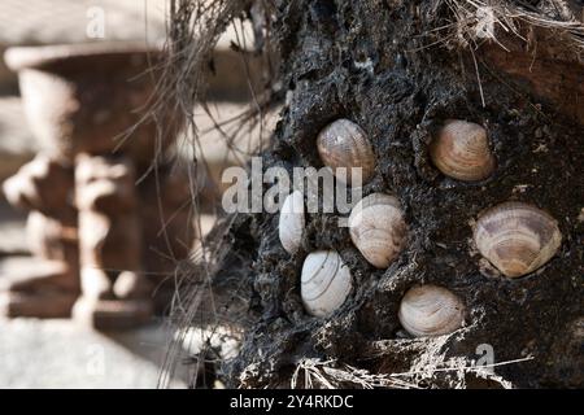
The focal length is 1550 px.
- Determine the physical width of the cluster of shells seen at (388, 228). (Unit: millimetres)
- 146 millimetres
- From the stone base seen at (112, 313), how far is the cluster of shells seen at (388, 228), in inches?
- 27.8 inches
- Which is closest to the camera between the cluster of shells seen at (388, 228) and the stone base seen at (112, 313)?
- the cluster of shells
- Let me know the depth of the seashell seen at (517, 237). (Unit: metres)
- 0.784 metres
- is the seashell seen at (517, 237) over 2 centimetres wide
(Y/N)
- Y
